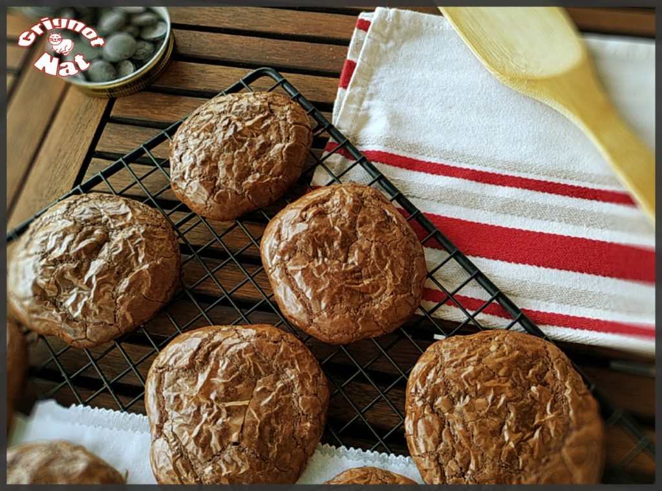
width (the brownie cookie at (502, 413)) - 3.4 inches
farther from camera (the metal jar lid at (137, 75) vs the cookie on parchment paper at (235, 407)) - the metal jar lid
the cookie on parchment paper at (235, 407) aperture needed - 3.2 inches
